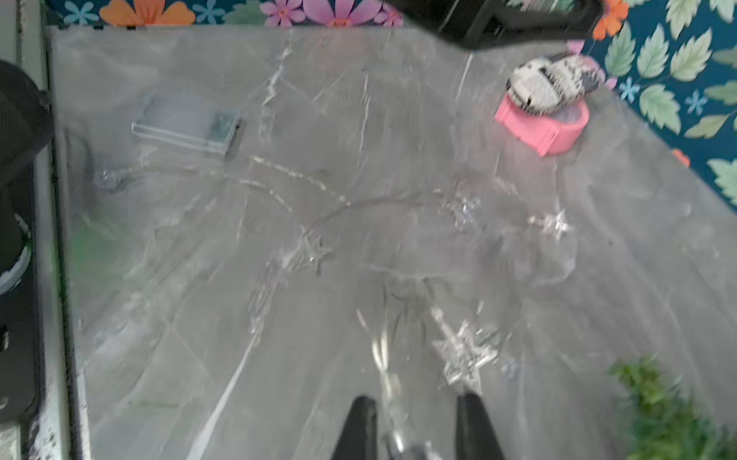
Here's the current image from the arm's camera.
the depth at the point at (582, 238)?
48.5 centimeters
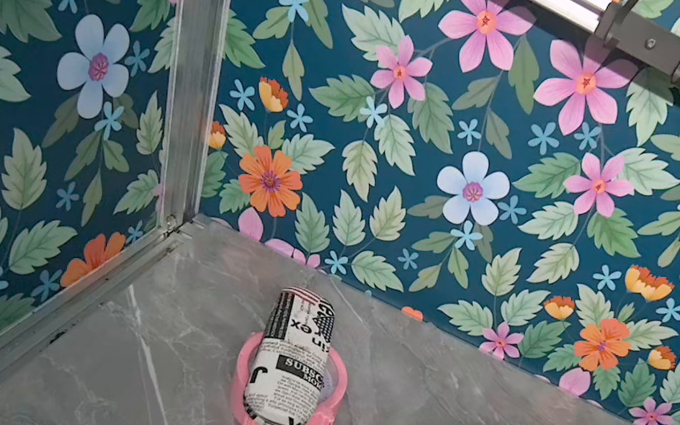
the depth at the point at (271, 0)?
60.4 centimeters
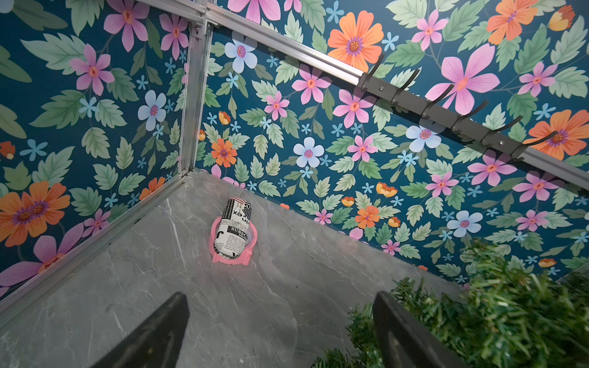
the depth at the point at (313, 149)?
60.1 centimeters
